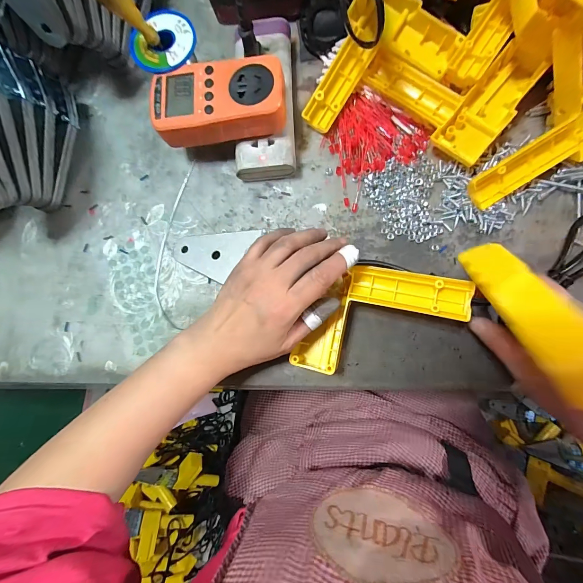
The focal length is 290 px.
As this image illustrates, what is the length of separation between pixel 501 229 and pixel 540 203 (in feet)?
0.159

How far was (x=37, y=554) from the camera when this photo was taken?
184mm

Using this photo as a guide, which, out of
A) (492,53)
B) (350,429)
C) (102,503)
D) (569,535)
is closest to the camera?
(102,503)

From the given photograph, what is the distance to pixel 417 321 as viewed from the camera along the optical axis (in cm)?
28.7

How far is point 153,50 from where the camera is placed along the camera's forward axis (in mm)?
281

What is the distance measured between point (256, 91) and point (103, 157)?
0.672 feet

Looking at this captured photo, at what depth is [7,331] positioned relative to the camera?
318mm

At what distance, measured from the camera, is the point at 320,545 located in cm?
20.9

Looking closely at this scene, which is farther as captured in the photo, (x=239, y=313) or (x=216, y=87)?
(x=216, y=87)

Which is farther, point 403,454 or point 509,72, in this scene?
point 403,454

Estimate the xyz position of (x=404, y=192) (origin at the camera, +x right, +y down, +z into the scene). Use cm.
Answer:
(11.6, -10.1, 29.7)

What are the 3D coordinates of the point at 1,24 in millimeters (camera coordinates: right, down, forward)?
(-278, -257, 278)

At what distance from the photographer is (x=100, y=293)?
0.316 m

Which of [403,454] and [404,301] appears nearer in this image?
[404,301]

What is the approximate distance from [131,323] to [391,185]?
1.016 feet

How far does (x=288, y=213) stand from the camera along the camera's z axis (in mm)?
311

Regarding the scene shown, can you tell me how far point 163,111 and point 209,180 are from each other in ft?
0.243

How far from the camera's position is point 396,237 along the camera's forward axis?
298 mm

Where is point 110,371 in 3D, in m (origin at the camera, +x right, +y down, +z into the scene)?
(-0.190, 0.084, 0.304)

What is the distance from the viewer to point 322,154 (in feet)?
1.041

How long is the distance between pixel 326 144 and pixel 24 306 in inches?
14.94

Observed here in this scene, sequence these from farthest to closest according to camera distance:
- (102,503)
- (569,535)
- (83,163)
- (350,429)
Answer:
(569,535), (350,429), (83,163), (102,503)

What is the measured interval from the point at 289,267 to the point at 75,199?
28.5 cm
